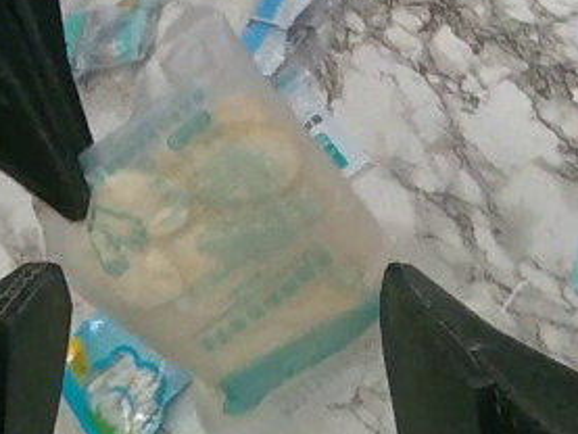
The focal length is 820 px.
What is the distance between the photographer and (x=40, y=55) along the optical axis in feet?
0.732

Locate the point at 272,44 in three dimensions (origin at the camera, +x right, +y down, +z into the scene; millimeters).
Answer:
(-12, -117, 552)

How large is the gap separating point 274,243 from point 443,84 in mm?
292

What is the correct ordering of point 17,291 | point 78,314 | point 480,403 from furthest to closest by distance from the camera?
point 78,314 > point 17,291 > point 480,403

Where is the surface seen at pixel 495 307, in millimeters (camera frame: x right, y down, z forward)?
(104, 45, 420)

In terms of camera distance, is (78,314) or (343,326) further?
(78,314)

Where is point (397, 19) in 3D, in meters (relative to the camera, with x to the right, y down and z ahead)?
(0.070, -0.128, 0.529)

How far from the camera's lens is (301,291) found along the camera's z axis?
237mm

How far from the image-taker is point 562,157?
44.1cm

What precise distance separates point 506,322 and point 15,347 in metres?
0.335

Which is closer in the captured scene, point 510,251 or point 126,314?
point 126,314

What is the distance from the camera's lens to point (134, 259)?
233 millimetres

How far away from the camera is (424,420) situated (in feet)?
0.368

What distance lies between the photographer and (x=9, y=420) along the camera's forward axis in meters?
0.112

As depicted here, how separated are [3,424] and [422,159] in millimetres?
388

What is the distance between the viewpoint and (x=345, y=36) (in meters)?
0.541

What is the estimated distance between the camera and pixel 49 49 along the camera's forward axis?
224 millimetres

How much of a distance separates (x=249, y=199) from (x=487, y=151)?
26.6cm

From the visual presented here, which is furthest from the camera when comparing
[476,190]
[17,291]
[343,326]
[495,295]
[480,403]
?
[476,190]

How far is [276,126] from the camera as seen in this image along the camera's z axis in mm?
224

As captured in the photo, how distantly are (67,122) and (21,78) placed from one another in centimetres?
1.7

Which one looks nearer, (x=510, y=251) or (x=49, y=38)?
(x=49, y=38)
